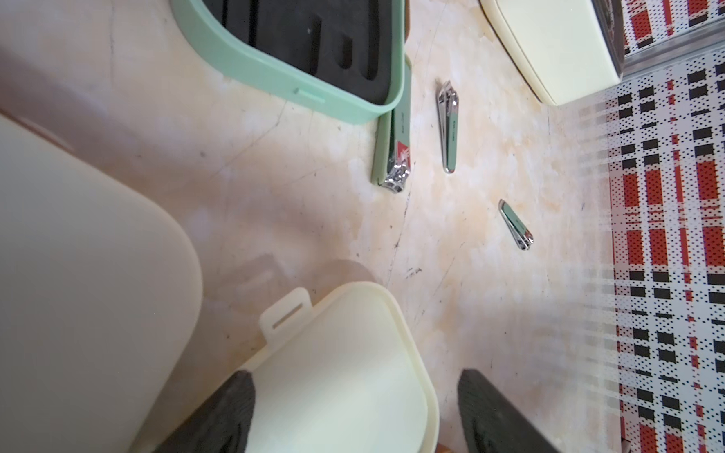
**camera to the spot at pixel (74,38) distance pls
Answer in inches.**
3.1

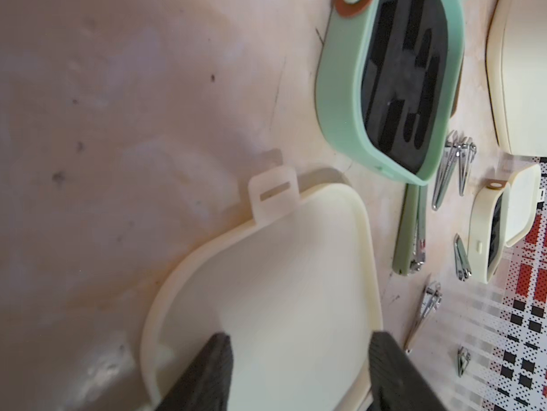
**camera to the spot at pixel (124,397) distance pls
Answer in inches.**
3.5

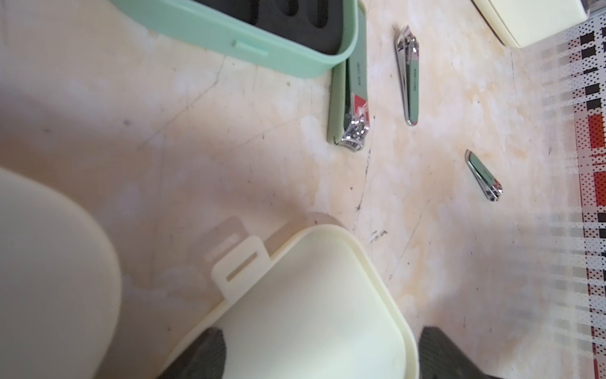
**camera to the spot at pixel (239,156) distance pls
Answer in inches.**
4.3

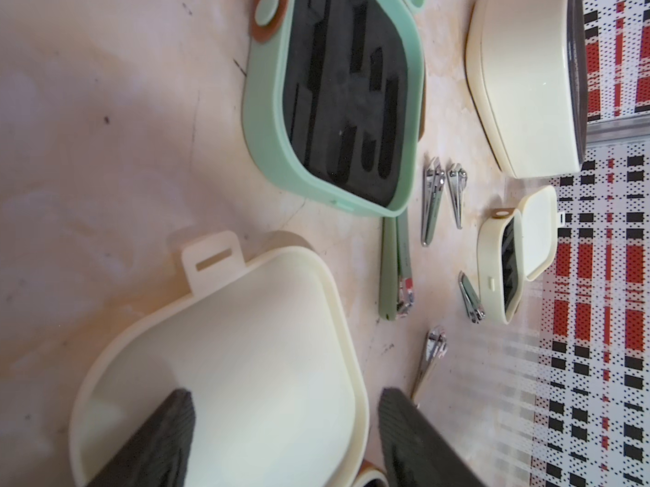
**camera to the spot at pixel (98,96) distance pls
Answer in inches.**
2.9

